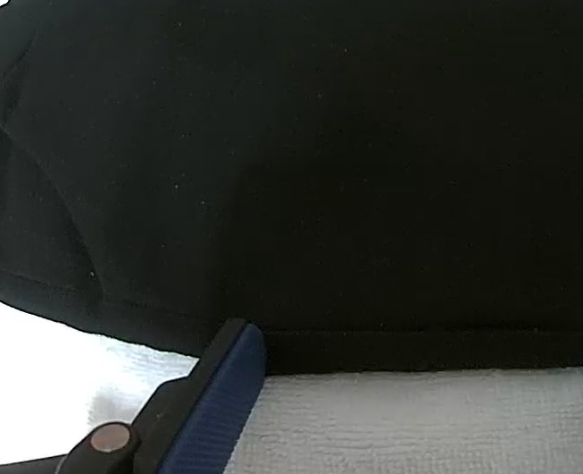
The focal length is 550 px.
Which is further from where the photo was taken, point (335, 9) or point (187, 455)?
point (335, 9)

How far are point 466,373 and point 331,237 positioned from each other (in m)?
0.044

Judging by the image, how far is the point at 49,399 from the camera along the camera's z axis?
0.131 metres

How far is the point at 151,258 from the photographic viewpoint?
0.452ft

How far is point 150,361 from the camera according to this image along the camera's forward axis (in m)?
0.130

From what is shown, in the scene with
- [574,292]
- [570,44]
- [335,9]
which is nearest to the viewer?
[574,292]

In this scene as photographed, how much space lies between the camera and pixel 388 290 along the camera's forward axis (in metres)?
0.119

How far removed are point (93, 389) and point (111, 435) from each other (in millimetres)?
53

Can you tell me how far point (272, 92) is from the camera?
0.157 metres

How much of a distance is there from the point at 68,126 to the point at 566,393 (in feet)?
0.540

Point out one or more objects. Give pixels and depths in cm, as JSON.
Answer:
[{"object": "black knit pants", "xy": [428, 118], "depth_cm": 14.0}, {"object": "white towel-covered table", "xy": [445, 459], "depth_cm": 10.3}]

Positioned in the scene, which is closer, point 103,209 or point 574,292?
point 574,292

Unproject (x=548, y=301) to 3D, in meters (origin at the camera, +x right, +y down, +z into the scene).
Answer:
(0.054, 0.015, 0.109)

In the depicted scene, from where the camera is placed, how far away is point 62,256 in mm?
145

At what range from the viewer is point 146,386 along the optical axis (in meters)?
0.126

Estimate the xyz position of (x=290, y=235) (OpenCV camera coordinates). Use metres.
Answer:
(0.000, 0.000, 0.132)

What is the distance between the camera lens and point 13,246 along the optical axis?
0.152 meters

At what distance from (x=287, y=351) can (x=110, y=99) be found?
10.6 centimetres
